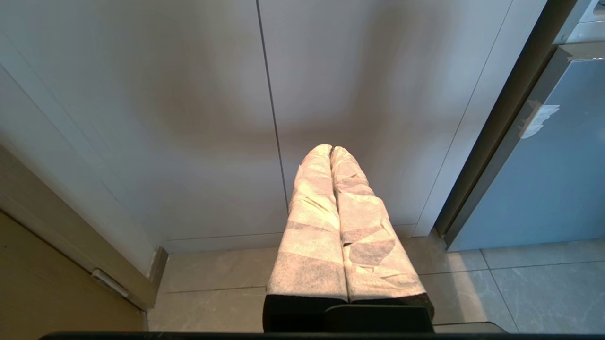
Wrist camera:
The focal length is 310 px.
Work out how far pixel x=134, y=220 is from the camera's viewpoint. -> Around 94.5 cm.
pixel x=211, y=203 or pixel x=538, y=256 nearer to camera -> Pixel x=211, y=203.
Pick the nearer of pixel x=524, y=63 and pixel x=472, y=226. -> Pixel x=524, y=63.
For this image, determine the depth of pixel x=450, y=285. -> Around 107.5 cm.
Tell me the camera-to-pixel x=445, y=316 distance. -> Around 101.2 cm.
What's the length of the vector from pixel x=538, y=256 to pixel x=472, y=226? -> Around 36.4 cm.
